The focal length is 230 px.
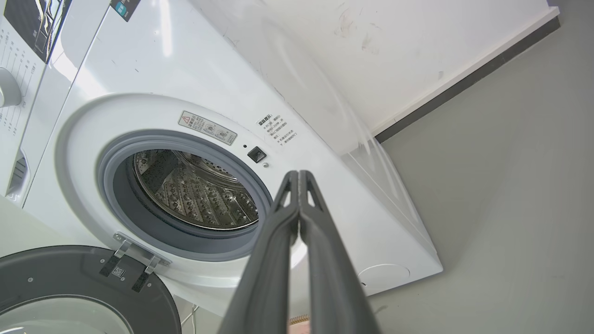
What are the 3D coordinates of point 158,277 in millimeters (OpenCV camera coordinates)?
(-328, 268, 537)

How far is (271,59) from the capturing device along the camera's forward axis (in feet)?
1.12

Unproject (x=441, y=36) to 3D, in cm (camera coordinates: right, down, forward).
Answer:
(47.6, -42.1, 72.4)

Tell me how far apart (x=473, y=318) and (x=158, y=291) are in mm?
658

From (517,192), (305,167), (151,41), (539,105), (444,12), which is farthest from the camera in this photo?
(444,12)

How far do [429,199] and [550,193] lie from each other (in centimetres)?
25.0

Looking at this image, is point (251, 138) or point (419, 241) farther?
point (419, 241)

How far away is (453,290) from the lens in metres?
0.46

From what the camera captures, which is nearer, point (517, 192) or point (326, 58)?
point (517, 192)

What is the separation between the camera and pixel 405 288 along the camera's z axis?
0.53 metres

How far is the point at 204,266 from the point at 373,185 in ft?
1.48

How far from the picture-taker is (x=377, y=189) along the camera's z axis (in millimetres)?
398

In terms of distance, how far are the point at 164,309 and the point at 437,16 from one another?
43.71 inches

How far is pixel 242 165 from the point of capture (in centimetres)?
37.2

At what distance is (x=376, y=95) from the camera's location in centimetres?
86.3

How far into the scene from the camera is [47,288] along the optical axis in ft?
1.31

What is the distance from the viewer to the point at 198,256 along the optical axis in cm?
53.4

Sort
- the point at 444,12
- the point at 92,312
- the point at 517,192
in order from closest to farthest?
the point at 92,312, the point at 517,192, the point at 444,12

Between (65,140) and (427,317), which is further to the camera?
(427,317)

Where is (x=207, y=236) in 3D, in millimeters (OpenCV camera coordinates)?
(-227, 183, 586)

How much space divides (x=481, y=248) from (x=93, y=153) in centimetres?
77.6

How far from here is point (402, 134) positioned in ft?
2.98

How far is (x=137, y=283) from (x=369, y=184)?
0.54 m
